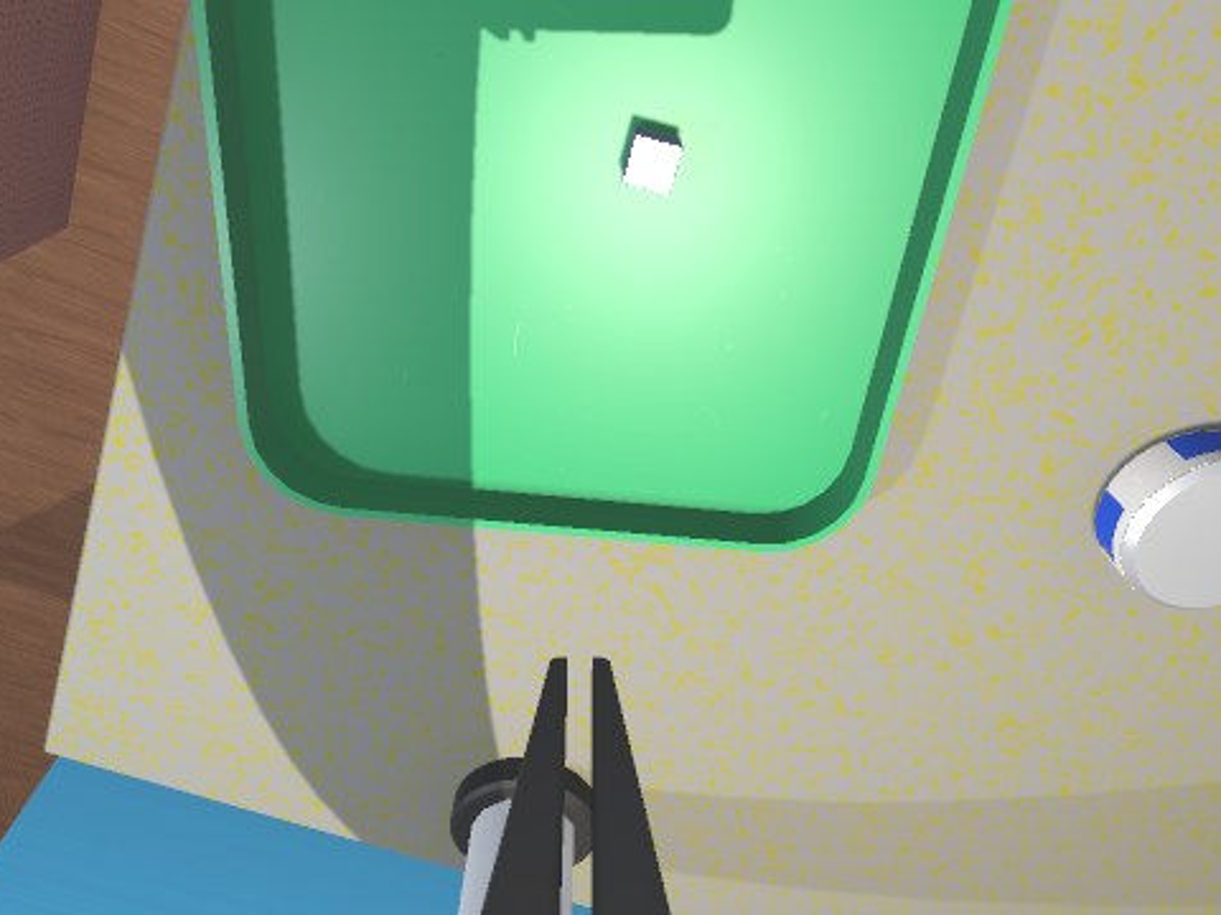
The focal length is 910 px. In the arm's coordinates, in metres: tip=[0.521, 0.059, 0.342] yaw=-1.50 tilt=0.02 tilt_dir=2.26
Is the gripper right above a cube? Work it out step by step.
Cube: pixel (652, 161)
Going straight down, the gripper lands at: (596, 222)
Gap right in the picture ≈ 0.020 m
Gap up in the picture ≈ 0.030 m
Picture right, in the arm's axes = (cos(yaw), sin(yaw)) = (cos(-1.50), sin(-1.50)) = (0.071, -0.997)
Picture up, in the arm's axes = (-sin(yaw), cos(yaw)) = (0.997, 0.071)
Move = gap right * picture right + gap up * picture up = 0.020 * (0.071, -0.997) + 0.030 * (0.997, 0.071) = (0.031, -0.018) m
New position = tip + move = (0.521, 0.059) + (0.031, -0.018) = (0.552, 0.041) m
Length of the move = sqrt(0.031^2 + (-0.018)^2) = 0.036 m
Lined up (within 0.02 m)? 0.036 >= 0.02, so no
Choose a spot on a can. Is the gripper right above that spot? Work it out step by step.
Can: pixel (1204, 519)
Going straight down, the gripper lands at: (596, 222)
Gap right in the picture ≈ 0.280 m
Gap up in the picture ≈ -0.121 m
Picture right, in the arm's axes = (cos(yaw), sin(yaw)) = (cos(-1.50), sin(-1.50)) = (0.071, -0.997)
Picture up, in the arm's axes = (-sin(yaw), cos(yaw)) = (0.997, 0.071)
Move = gap right * picture right + gap up * picture up = 0.280 * (0.071, -0.997) + (-0.121) * (0.997, 0.071) = (-0.101, -0.288) m
New position = tip + move = (0.521, 0.059) + (-0.101, -0.288) = (0.420, -0.229) m
Length of the move = sqrt((-0.101)^2 + (-0.288)^2) = 0.305 m
Lined up (within 0.02 m)? 0.305 >= 0.02, so no
